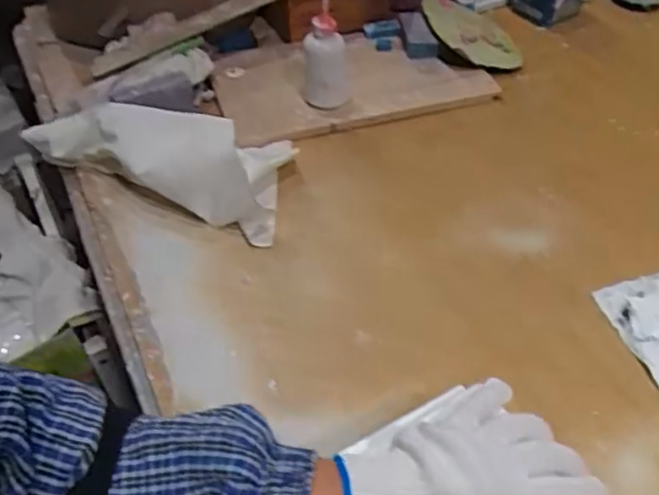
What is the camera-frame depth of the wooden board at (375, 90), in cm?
94.9
